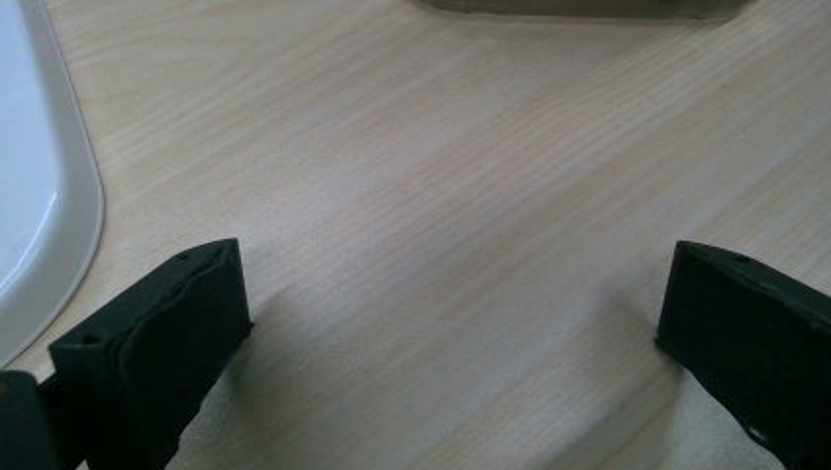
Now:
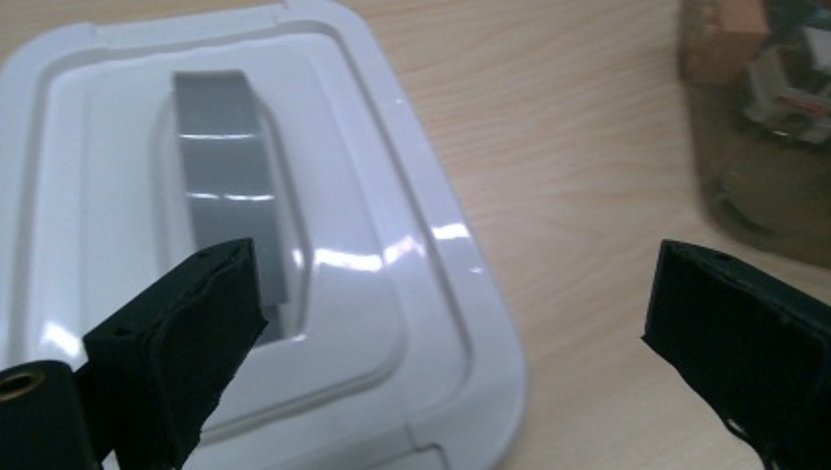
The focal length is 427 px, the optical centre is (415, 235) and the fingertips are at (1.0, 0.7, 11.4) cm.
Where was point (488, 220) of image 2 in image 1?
[105, 55]
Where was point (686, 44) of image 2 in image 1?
out of view
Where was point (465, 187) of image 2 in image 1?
[81, 25]
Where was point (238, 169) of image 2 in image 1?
out of view
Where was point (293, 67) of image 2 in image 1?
out of view
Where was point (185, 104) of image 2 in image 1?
out of view
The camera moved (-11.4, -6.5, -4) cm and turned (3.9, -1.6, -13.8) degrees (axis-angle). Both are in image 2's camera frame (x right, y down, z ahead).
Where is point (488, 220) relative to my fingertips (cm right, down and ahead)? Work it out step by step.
Match in image 1: (105, 55)
Lens distortion: small
With the camera's turn undone = (105, 55) rotated by (-3.9, 1.6, 13.8) degrees = (177, 28)
Parallax in x = 177 - 488 = -311 px
Pixels from centre = 177 - 415 = -238 px
Depth = (focal length × move right - pixels from centre × move ahead) / parallax = (427 × (-11.4) - (-238) × (-4)) / (-311) = (-4867.8 - 952) / (-311) = -5819.8 / (-311) = 18.7 cm
Right of the camera = (x - centre x) × depth / focal length = (488 - 415) × 18.7 / 427 = 3.2 cm
Down from the camera = (y - centre y) × depth / focal length = (220 - 235) × 18.7 / 427 = -0.7 cm
From the fingertips = (right, down, depth) - fingertips = (3.2, -0.7, 18.7) - (1.0, 0.7, 11.4) = (2.2, -1.4, 7.3) cm
If I closed now, would that point be between the fingertips? no
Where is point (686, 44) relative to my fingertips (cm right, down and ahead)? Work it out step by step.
Match in image 1: out of view, so can't triangulate
Estimated depth ≈ 24.8 cm
Right of the camera ≈ 15.9 cm
Down from the camera ≈ -11.3 cm
From the fingertips = (right, down, depth) - fingertips = (15.9, -11.3, 24.8) - (1.0, 0.7, 11.4) = (14.9, -12.0, 13.4) cm
If I closed now, would that point be between the fingertips? no
